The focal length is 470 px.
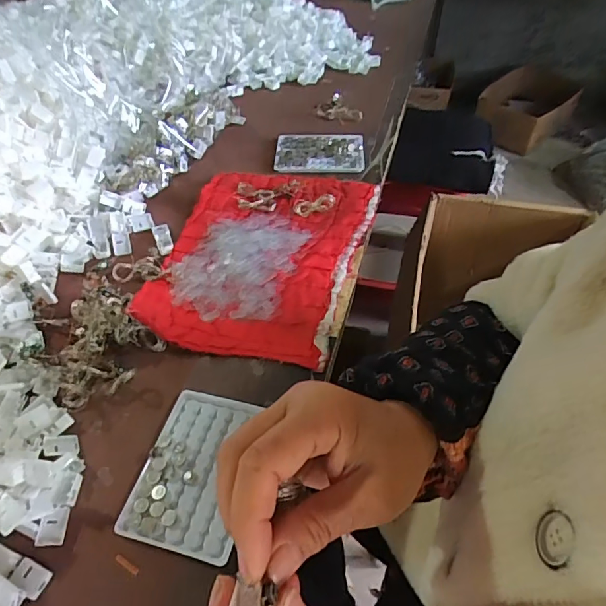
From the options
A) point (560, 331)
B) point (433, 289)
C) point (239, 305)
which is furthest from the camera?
point (433, 289)

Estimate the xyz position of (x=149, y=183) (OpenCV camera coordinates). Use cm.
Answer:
(-21.0, -16.3, 63.9)

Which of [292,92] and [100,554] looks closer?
[100,554]

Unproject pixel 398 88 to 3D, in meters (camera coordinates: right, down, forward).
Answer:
(0.166, -0.373, 0.813)

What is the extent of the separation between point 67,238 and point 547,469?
551 mm

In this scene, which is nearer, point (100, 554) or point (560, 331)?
point (560, 331)

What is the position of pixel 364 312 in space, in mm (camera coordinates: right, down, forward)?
(173, 27, 1321)

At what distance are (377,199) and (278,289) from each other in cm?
20.7

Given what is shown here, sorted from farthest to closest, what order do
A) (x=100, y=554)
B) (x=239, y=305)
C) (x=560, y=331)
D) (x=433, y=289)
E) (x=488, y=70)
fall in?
(x=488, y=70), (x=433, y=289), (x=239, y=305), (x=100, y=554), (x=560, y=331)

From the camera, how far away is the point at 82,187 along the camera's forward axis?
1.944 feet

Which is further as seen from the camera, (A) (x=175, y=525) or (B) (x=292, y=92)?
(B) (x=292, y=92)

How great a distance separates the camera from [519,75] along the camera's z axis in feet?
7.105

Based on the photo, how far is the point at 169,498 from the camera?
0.376 m

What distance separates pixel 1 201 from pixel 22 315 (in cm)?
14.8

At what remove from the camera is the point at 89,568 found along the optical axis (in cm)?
34.8

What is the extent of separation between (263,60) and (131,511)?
2.686 ft

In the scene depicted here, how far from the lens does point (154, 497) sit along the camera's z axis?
37.4cm

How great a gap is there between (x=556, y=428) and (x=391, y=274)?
1.460 metres

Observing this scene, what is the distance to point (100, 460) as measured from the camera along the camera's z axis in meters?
0.408

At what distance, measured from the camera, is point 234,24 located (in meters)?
0.934

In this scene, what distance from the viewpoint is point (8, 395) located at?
1.381 ft

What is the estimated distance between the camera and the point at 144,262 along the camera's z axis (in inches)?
21.51

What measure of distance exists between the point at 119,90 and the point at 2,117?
321 millimetres
